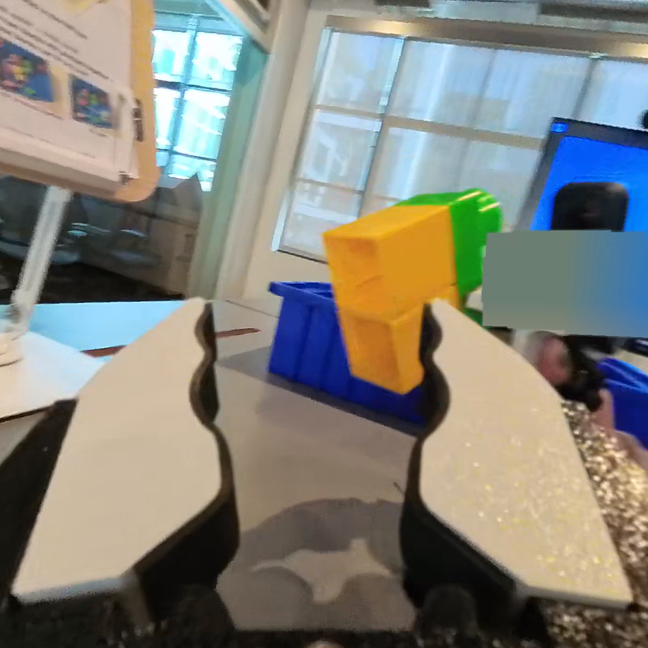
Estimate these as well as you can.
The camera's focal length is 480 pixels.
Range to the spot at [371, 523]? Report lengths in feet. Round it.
1 ft

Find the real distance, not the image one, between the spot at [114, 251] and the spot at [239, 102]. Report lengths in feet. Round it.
6 ft

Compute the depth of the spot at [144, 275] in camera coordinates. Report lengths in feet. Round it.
14 ft

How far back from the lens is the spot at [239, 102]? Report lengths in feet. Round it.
14 ft

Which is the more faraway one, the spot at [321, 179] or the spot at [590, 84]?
the spot at [321, 179]

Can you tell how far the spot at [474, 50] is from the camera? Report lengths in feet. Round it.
13 ft

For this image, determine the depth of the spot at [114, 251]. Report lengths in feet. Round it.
13 ft

